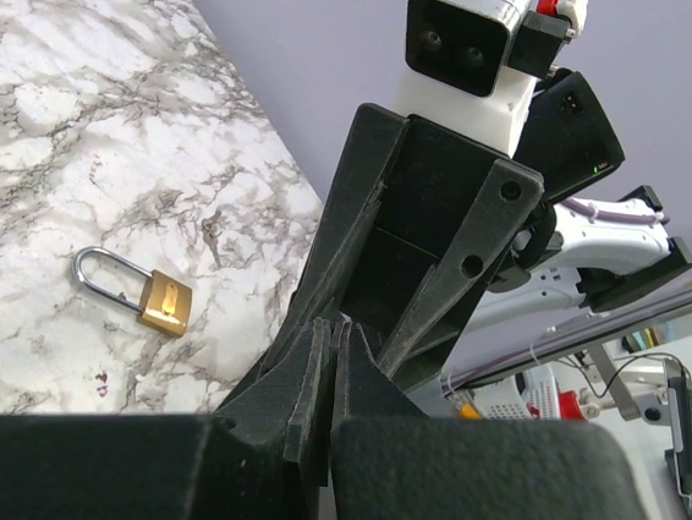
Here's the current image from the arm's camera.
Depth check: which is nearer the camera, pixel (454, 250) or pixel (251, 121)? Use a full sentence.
Between pixel (454, 250) and pixel (251, 121), the one closer to the camera is pixel (454, 250).
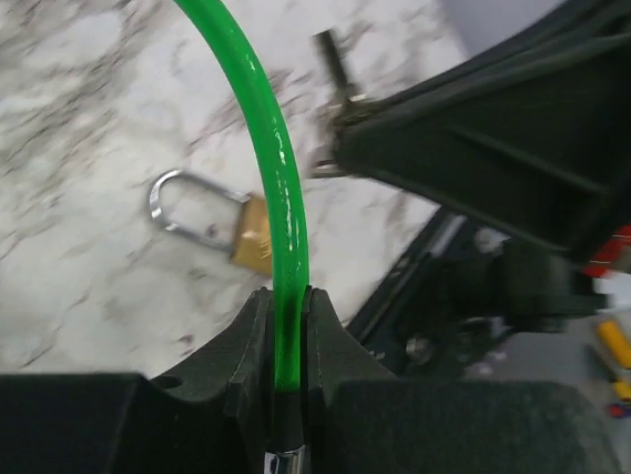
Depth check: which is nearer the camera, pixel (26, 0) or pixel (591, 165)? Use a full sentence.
Between pixel (26, 0) and pixel (591, 165), the one closer to the camera is pixel (591, 165).
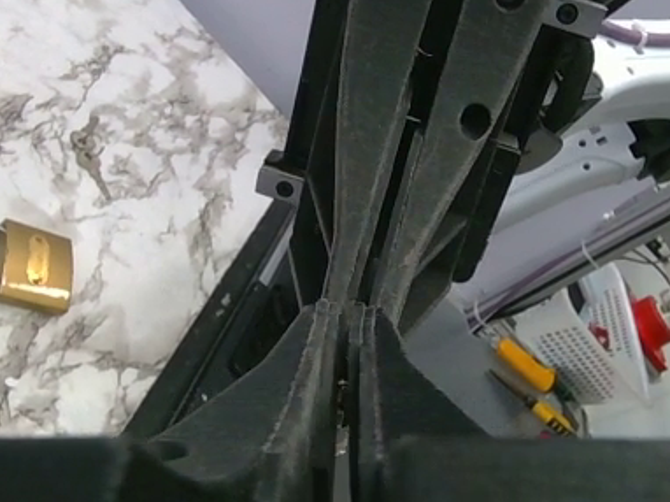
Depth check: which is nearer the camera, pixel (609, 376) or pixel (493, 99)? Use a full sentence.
Between pixel (609, 376) and pixel (493, 99), the one closer to the camera is pixel (493, 99).
